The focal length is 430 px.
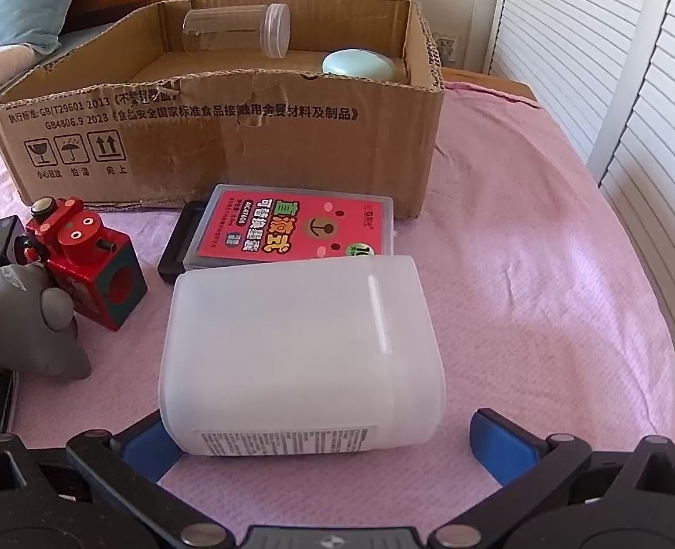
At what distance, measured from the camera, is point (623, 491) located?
0.059 meters

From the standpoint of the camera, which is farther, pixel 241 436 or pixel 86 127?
pixel 86 127

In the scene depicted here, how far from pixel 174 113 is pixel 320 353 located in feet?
0.444

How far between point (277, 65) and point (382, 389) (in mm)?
328

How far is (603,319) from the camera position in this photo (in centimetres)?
18.1

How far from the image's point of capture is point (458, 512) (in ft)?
0.414

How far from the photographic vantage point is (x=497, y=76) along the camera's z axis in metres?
1.074

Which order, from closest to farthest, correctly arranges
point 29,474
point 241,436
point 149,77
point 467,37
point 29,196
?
1. point 29,474
2. point 241,436
3. point 29,196
4. point 149,77
5. point 467,37

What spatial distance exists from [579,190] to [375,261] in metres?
0.196

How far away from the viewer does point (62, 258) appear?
15.2cm

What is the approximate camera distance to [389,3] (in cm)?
34.1

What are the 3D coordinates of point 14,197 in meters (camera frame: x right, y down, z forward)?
(-0.232, -0.061, 0.245)

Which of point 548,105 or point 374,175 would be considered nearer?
point 374,175

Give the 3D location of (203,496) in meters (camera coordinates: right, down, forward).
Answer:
(-0.046, 0.075, 0.127)

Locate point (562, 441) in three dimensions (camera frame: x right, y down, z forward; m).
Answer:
(0.053, 0.038, 0.086)

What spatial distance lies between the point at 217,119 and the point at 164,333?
0.098 meters

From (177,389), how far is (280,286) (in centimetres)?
4.7

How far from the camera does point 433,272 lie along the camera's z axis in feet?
0.659

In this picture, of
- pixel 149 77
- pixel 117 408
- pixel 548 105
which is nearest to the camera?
pixel 117 408

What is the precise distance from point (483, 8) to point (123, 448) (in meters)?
1.363

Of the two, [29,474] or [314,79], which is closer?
[29,474]

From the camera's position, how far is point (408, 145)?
0.187 meters

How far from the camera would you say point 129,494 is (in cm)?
6.1
